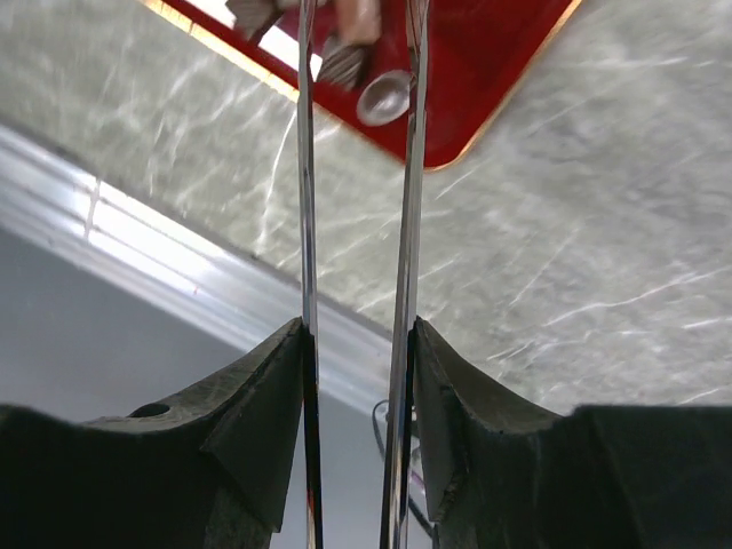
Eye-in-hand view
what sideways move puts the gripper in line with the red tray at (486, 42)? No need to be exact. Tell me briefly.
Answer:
Just about 0.07 m right.
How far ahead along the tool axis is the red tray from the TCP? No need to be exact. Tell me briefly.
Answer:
0.18 m or so.
